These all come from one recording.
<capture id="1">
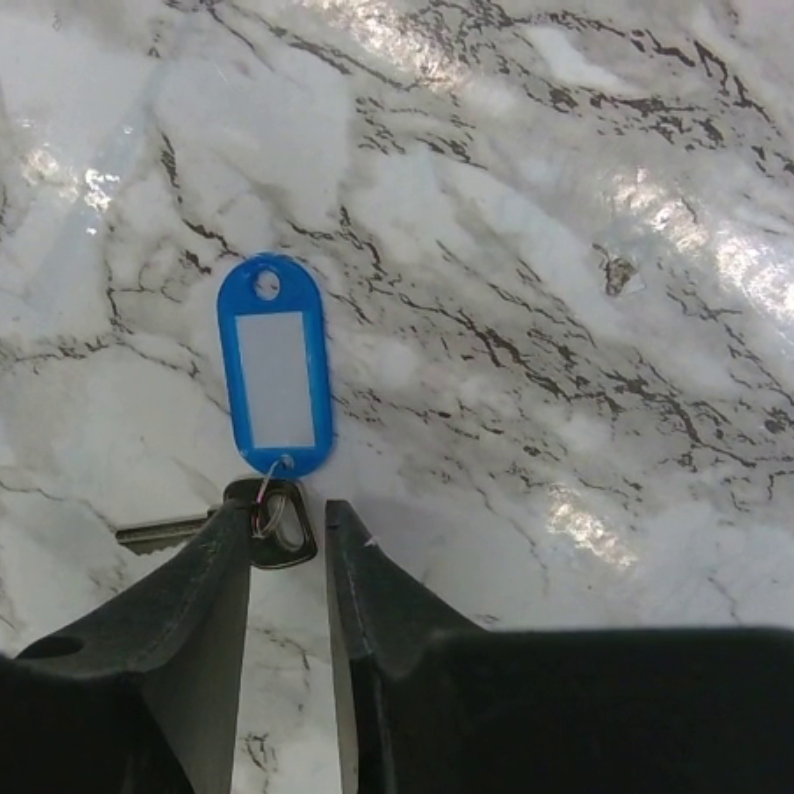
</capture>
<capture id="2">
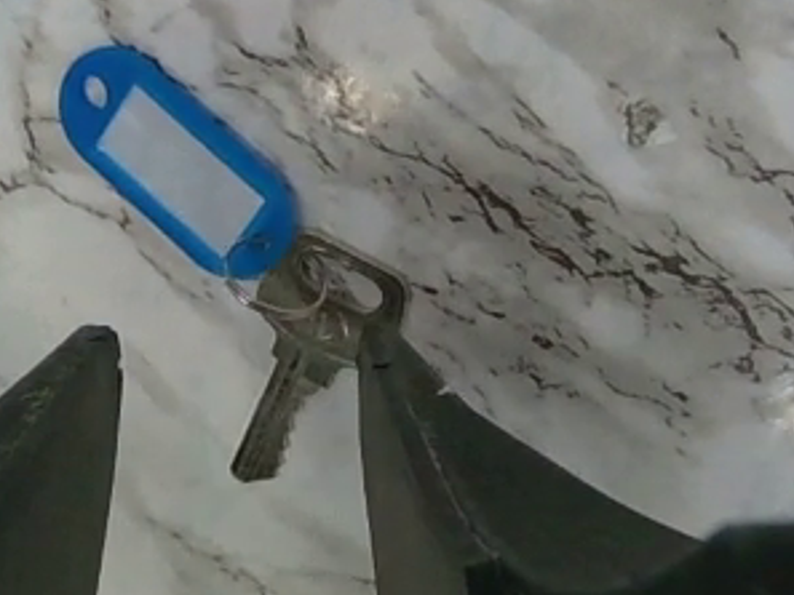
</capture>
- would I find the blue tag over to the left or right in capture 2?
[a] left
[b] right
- a
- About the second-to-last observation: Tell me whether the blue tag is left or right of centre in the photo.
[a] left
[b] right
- a
